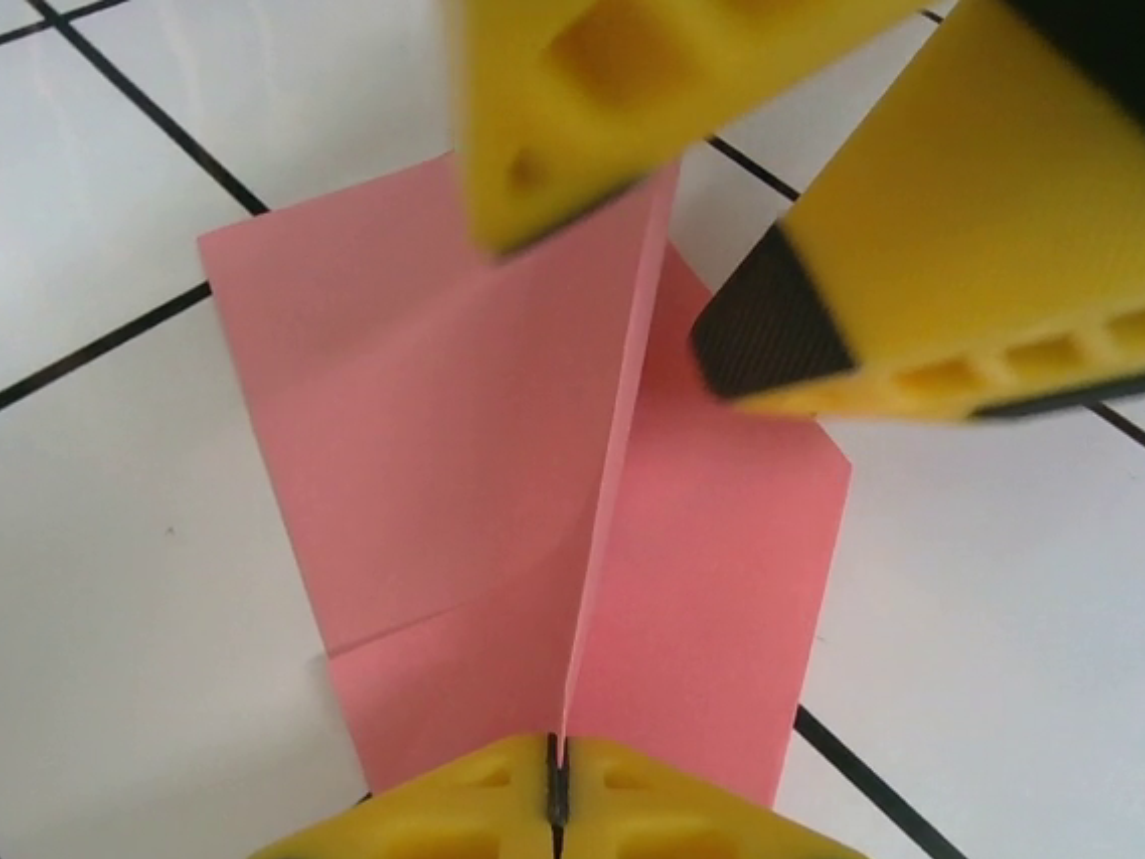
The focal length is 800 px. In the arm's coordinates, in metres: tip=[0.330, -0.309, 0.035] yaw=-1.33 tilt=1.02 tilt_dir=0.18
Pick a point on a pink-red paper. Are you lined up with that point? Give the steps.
Pink-red paper: pixel (518, 522)
Spot straight below the gripper: (540, 816)
Error right in the image ≈ -0.005 m
Error up in the image ≈ 0.047 m
Image right, in the arm's axes = (cos(yaw), sin(yaw)) = (cos(-1.33), sin(-1.33)) = (0.238, -0.971)
Image up, in the arm's axes = (-sin(yaw), cos(yaw)) = (0.971, 0.238)
Move = error right × image right + error up × image up = -0.005 × (0.238, -0.971) + 0.047 × (0.971, 0.238) = (0.044, 0.016) m
New position = tip + move = (0.330, -0.309) + (0.044, 0.016) = (0.374, -0.293) m
Distance to move = √(0.044² + 0.016²) = 0.047 m
Lined up (within 0.02 m)? 0.047 ≥ 0.02, so no
